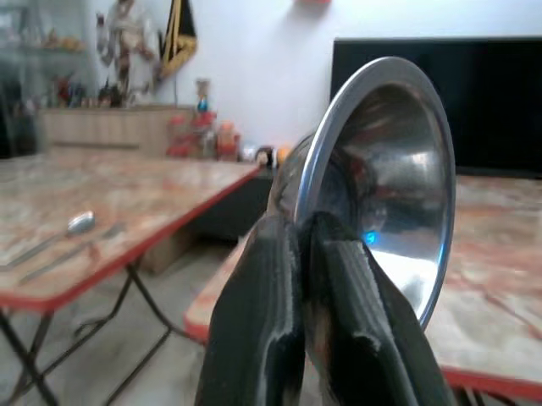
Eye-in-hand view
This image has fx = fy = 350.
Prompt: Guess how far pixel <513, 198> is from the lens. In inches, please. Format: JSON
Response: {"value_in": 34.3}

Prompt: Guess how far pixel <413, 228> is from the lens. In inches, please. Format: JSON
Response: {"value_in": 7.3}

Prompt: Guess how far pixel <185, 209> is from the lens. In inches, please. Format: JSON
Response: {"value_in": 26.8}

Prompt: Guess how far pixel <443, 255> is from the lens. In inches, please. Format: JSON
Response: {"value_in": 7.2}

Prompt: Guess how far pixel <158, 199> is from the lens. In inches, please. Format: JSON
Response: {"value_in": 29.8}

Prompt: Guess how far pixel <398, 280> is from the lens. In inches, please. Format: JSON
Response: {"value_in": 7.1}

